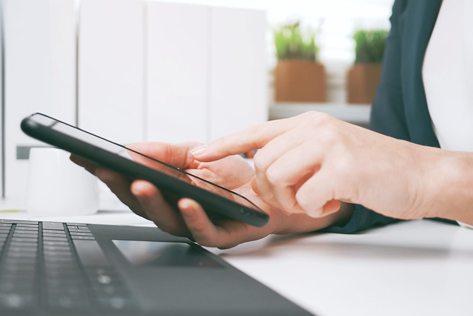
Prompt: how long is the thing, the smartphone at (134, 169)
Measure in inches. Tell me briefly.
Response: Along its longest axis, the smartphone at (134, 169) measures 6.6 inches.

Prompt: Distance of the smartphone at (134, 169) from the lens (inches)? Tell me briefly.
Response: The smartphone at (134, 169) appears at a camera distance of 16.1 inches.

